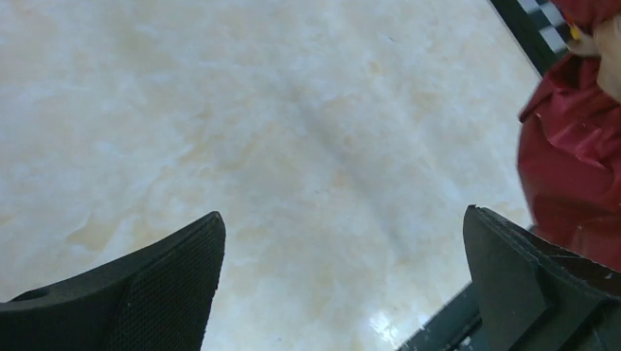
Give me the range from the camera to the spot at (398,143). In centimeters, please. Return JSON.

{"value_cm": 48.2}

Give me the range from the camera to the spot at (602,169). In centimeters, please. Return JSON.

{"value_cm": 18.2}

Give me the range from the camera to the spot at (277,163). In centimeters, please. Return JSON.

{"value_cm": 43.2}

